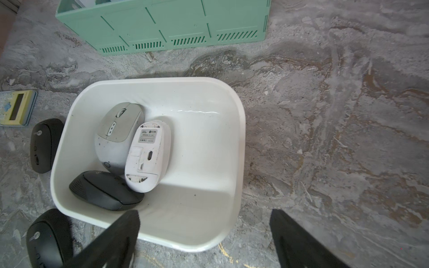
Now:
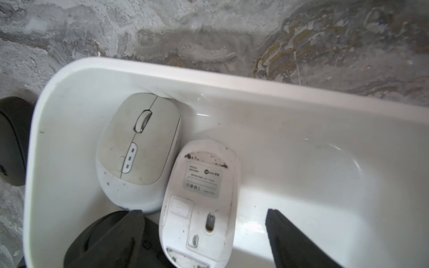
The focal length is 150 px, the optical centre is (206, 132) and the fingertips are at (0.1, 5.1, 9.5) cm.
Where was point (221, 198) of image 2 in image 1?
[155, 142]
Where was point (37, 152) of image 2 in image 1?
[68, 125]
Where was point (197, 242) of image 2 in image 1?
[142, 167]
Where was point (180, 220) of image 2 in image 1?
[135, 158]
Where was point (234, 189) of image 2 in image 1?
[162, 136]
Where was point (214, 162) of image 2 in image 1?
[154, 126]
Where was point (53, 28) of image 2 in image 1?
[82, 82]
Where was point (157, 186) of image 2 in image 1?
[125, 144]
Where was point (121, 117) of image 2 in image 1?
[110, 113]
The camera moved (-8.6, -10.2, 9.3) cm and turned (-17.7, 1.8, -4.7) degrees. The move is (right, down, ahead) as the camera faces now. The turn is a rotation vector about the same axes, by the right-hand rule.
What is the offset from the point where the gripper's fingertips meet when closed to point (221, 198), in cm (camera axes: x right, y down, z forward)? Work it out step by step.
In image 1: (155, 142)
Lens distortion: small
Corrected for the turn = (155, 142) rotated by (17.7, -1.8, 4.7) degrees = (149, 90)
Disparity in y = 90 - 198 = -108 px
Pixels from centre = 90 - 132 = -42 px
Depth = (focal length * move down - pixels from centre * move ahead) / disparity = (150 * (-10.2) - (-42) * 9.3) / (-108) = (-1530 - (-390.6)) / (-108) = -1139.4 / (-108) = 10.6 cm
Right of the camera ~ 1.1 cm
Down from the camera ~ 4.3 cm
From the fingertips = (right, down, depth) - fingertips = (1.1, 4.3, 10.6) - (0.1, 5.1, 9.5) = (1.0, -0.8, 1.1) cm
Between the fingers? maybe
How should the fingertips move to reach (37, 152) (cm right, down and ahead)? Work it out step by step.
In image 1: (68, 125)
Lens distortion: small
Corrected for the turn = (68, 125) rotated by (17.7, -1.8, 4.7) degrees = (51, 62)
Disparity in y = 62 - 152 = -90 px
Pixels from centre = 62 - 132 = -70 px
Depth = (focal length * move down - pixels from centre * move ahead) / disparity = (150 * (-10.2) - (-70) * 9.3) / (-90) = (-1530 - (-651)) / (-90) = -879 / (-90) = 9.8 cm
Right of the camera = (x - centre x) * depth / focal length = (37 - 206) * 9.8 / 150 = -11.0 cm
Down from the camera = (y - centre y) * depth / focal length = (152 - 132) * 9.8 / 150 = 1.3 cm
From the fingertips = (right, down, depth) - fingertips = (-11.0, 1.3, 9.8) - (0.1, 5.1, 9.5) = (-11.1, -3.8, 0.3) cm
Between the fingers? no
